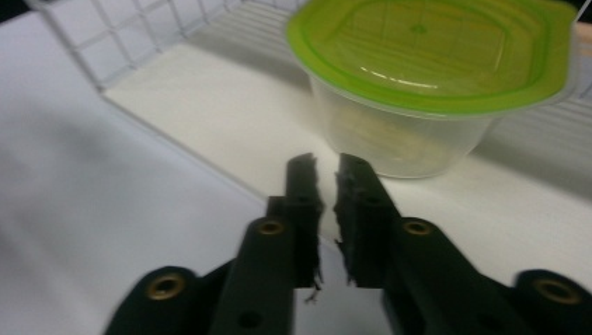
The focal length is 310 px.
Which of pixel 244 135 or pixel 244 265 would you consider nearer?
pixel 244 265

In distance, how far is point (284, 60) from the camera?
0.22 m

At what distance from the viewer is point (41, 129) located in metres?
0.21

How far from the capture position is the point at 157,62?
227 mm

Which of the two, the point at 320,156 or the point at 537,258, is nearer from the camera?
the point at 537,258

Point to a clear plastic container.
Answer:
[406, 136]

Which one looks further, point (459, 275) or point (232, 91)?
point (232, 91)

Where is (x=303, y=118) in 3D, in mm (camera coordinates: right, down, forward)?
(5, -29, 182)

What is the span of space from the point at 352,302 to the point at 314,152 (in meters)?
0.08

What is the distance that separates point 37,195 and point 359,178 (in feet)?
0.62

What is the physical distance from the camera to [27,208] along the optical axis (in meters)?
0.17

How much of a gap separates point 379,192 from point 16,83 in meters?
0.31

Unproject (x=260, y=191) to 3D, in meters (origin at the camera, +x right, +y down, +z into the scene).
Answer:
(-0.018, 0.012, 0.154)

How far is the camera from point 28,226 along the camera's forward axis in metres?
0.16

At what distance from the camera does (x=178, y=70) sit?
219mm

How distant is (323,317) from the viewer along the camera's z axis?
0.13 m

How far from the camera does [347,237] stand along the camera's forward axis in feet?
0.28

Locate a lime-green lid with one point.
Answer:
(432, 46)

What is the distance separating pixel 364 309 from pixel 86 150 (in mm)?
191
